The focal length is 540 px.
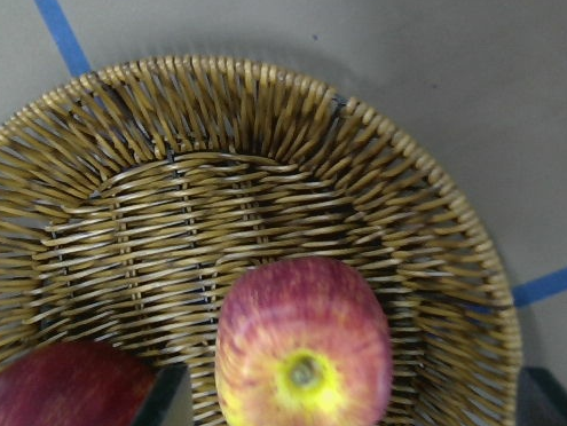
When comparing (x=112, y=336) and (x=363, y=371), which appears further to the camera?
(x=112, y=336)

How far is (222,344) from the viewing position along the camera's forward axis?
0.21 meters

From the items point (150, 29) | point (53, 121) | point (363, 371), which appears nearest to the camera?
point (363, 371)

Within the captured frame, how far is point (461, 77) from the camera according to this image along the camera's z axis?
23.4cm

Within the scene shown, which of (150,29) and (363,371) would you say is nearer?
(363,371)

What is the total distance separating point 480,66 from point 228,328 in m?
0.15

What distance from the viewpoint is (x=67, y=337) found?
26.9 cm

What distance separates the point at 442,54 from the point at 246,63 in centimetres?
9.1

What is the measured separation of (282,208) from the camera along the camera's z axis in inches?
9.80

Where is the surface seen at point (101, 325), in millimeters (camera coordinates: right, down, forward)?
(-89, 55, 266)

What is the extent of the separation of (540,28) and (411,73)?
5.7cm

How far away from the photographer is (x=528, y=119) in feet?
0.77

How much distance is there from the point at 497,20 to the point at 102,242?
20.6cm

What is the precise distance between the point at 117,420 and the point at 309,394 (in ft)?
0.26

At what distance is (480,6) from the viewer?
0.745 ft

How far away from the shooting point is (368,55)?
23.8cm

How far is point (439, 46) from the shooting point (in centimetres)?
23.3

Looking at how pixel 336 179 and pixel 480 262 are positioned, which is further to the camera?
pixel 336 179

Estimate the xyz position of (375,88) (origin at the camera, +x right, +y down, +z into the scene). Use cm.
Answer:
(4.2, -5.6, 24.0)

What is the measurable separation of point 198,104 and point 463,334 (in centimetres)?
15.1

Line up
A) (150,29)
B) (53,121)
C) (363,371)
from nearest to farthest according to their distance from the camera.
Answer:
(363,371)
(53,121)
(150,29)

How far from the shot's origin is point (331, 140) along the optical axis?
221 mm

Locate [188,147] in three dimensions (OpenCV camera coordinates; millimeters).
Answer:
(-43, -30, 244)
